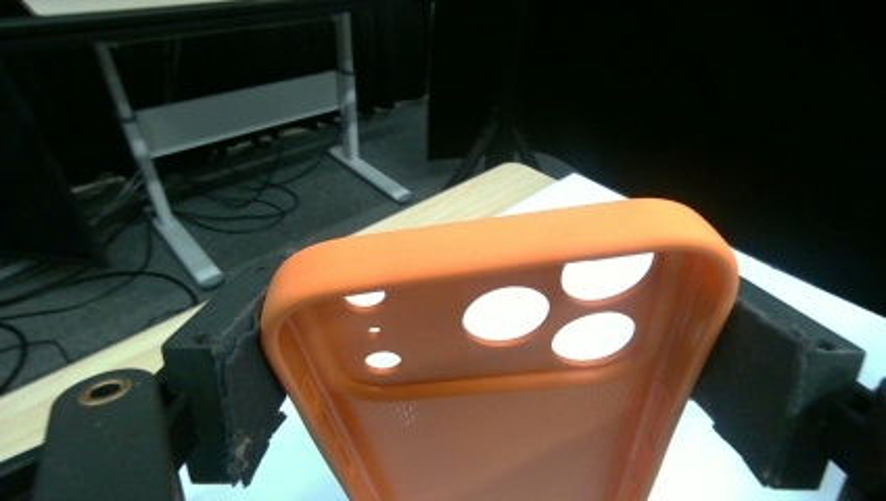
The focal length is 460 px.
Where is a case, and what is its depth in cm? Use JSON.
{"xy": [502, 353], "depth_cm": 8.8}
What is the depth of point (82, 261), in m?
1.179
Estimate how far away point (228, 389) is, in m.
0.068
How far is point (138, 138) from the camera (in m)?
1.293
